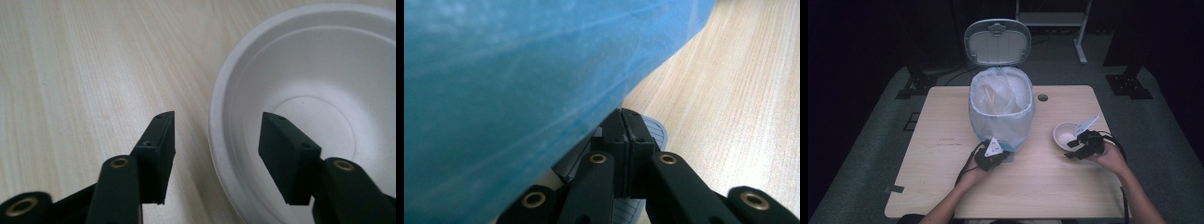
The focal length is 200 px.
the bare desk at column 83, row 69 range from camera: 15.6 centimetres
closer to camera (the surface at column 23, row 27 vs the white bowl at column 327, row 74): The white bowl at column 327, row 74
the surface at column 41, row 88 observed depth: 15.3 centimetres
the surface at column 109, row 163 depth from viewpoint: 6.5 centimetres
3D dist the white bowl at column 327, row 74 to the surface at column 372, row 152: 5.6 centimetres
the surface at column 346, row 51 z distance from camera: 12.2 centimetres
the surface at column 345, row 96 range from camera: 13.6 centimetres
